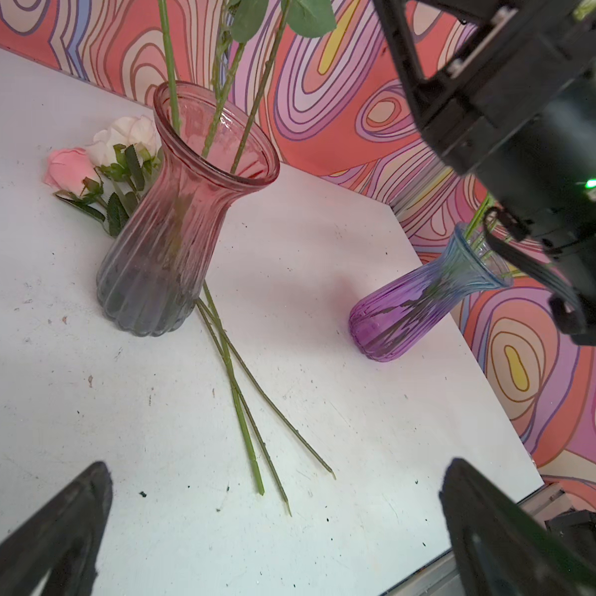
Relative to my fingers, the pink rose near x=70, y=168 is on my left.
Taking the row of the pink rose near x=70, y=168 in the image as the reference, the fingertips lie below it.
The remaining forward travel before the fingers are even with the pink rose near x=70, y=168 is 0.334 m.
